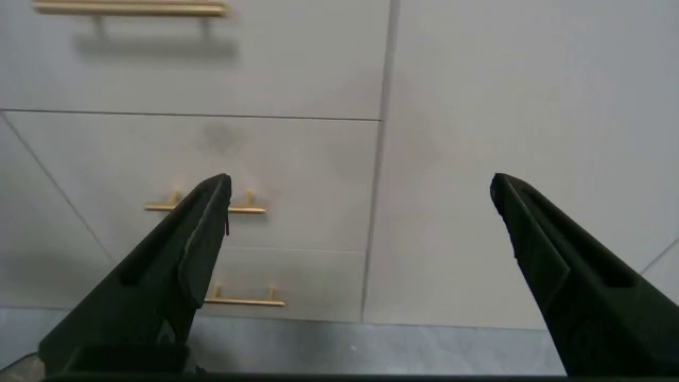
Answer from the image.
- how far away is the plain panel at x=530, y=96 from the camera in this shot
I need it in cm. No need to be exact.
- 32 cm
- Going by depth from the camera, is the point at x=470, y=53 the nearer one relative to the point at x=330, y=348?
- yes
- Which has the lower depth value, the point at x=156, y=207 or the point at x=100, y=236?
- the point at x=156, y=207
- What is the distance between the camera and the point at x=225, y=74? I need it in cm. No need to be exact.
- 31 cm
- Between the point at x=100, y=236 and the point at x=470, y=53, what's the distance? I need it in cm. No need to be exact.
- 55 cm
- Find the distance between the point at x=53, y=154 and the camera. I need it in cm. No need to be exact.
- 39 cm
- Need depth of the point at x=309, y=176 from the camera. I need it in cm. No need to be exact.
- 40 cm
